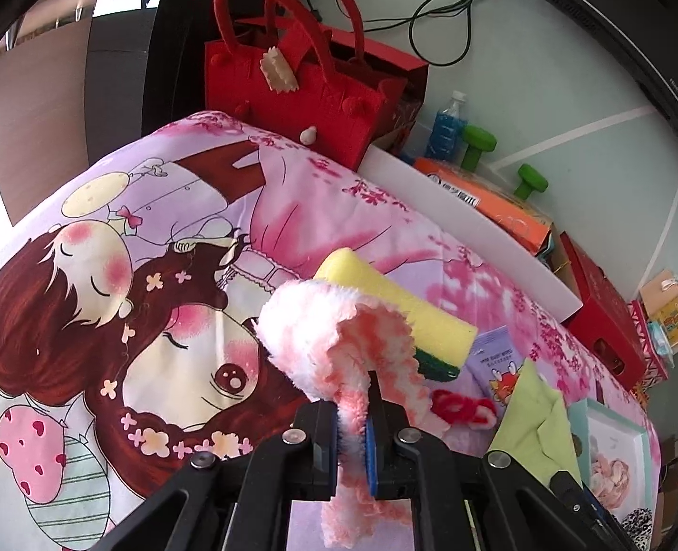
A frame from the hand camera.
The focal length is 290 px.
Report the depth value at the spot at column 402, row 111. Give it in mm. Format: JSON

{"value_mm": 452}

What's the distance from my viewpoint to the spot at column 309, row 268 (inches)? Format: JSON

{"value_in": 9.2}

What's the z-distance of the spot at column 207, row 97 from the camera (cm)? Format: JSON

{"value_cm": 39.0}

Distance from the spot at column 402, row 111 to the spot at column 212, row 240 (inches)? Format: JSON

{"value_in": 16.3}

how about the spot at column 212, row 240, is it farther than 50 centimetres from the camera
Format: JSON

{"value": false}

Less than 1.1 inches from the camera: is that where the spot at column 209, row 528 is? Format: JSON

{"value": false}

